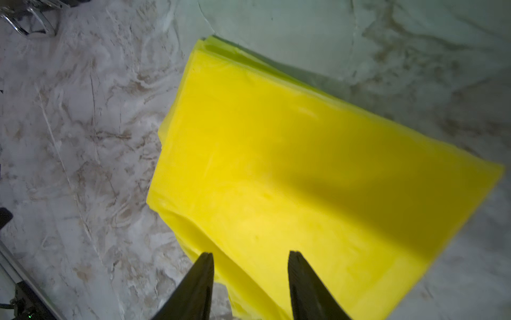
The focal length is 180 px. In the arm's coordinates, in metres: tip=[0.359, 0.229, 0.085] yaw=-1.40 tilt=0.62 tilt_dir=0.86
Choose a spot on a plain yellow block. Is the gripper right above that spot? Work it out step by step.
Plain yellow block: pixel (284, 170)
Going straight down, the gripper lands at: (281, 226)
Gap right in the picture ≈ 0.003 m
Gap up in the picture ≈ 0.043 m
Picture right, in the arm's axes = (cos(yaw), sin(yaw)) = (cos(-1.40), sin(-1.40)) = (0.170, -0.985)
Picture up, in the arm's axes = (-sin(yaw), cos(yaw)) = (0.985, 0.170)
Move = gap right × picture right + gap up × picture up = 0.003 × (0.170, -0.985) + 0.043 × (0.985, 0.170) = (0.043, 0.004) m
Goal = tip + move = (0.359, 0.229) + (0.043, 0.004) = (0.402, 0.233) m
Distance to move = √(0.043² + 0.004²) = 0.043 m
Lined up (within 0.02 m)? 0.043 ≥ 0.02, so no
